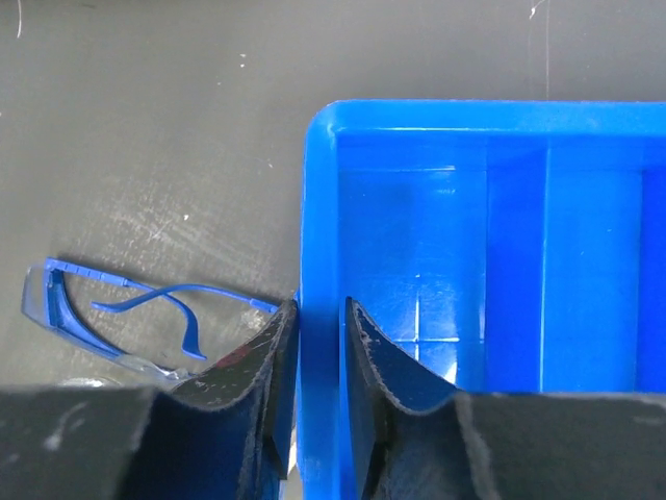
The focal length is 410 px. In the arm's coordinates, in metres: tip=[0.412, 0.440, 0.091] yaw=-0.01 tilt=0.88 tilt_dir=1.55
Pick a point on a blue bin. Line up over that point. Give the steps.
Blue bin: at (493, 229)
Spot straight below the gripper: (322, 308)
Gap right in the picture ≈ 0.087 m
Gap up in the picture ≈ 0.033 m
Picture right, in the arm's axes = (cos(yaw), sin(yaw)) = (cos(-0.01), sin(-0.01)) = (1.000, -0.010)
Picture up, in the arm's axes = (-sin(yaw), cos(yaw)) = (0.010, 1.000)
Move = gap right × picture right + gap up × picture up = 0.087 × (1.000, -0.010) + 0.033 × (0.010, 1.000) = (0.087, 0.032) m
Target = tip + move = (0.412, 0.440) + (0.087, 0.032) = (0.499, 0.472) m
Length of the move = √(0.087² + 0.032²) = 0.093 m
Lined up before the move (within 0.02 m)? 0.093 ≥ 0.02, so no
